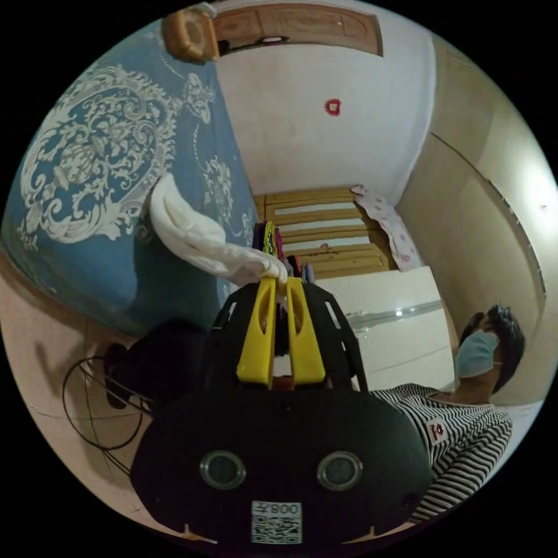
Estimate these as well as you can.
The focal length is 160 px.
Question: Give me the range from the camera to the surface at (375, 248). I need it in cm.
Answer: 288 centimeters

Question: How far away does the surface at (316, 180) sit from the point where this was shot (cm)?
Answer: 346 centimeters

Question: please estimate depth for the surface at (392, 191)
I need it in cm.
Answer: 355 centimeters

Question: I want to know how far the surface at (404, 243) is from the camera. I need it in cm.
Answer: 264 centimeters

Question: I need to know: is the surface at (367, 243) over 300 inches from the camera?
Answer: No

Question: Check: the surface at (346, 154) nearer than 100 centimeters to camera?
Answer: No

